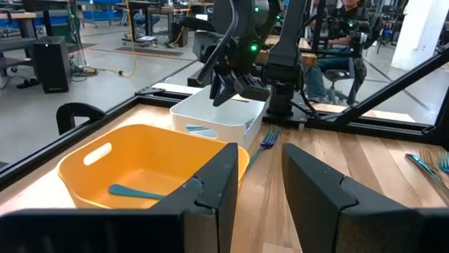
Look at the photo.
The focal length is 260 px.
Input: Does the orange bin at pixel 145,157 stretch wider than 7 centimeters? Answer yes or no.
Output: yes
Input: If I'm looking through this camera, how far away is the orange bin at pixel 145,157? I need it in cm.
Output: 40.7
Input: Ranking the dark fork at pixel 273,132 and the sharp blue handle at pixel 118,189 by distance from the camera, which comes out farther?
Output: dark fork
